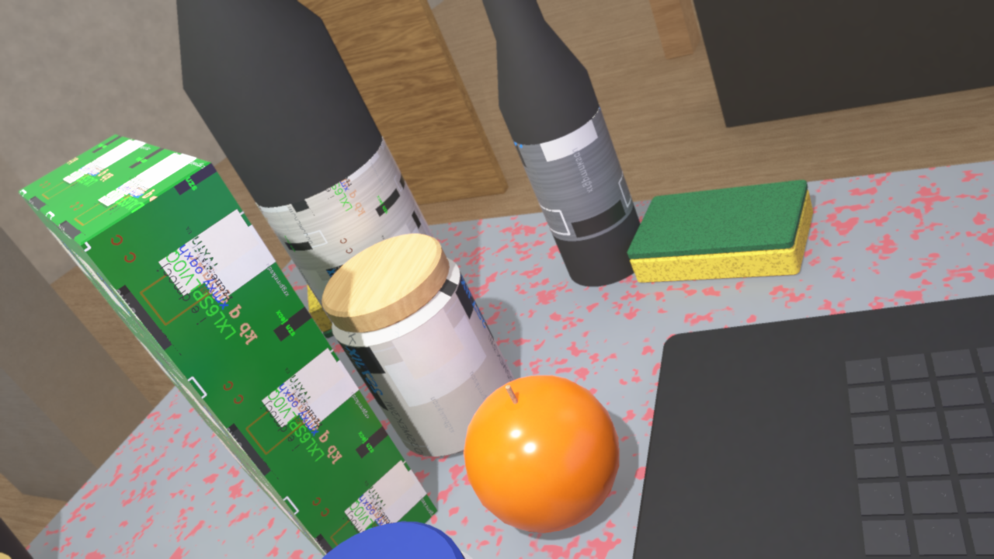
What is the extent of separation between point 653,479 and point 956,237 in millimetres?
234

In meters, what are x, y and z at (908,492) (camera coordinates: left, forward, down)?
(-0.170, 0.331, 0.088)

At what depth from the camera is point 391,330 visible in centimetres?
42.2

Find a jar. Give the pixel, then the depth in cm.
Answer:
[416,340], 42.5 cm

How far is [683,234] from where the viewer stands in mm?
519

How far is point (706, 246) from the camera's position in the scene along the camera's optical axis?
19.63 inches

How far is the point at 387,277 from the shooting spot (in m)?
0.43

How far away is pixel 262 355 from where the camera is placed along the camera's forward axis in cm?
35.9

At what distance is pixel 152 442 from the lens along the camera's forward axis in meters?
0.62

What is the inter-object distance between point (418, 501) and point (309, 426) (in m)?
0.09

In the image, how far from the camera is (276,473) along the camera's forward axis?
1.234 ft

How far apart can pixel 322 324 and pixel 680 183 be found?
5.124ft

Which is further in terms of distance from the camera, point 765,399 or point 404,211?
point 404,211

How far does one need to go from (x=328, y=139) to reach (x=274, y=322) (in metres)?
0.14

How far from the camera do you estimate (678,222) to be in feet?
1.75

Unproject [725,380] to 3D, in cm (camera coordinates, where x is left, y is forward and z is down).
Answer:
(-12.0, 42.2, 5.3)

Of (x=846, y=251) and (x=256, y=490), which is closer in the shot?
(x=846, y=251)

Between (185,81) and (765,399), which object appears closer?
(765,399)
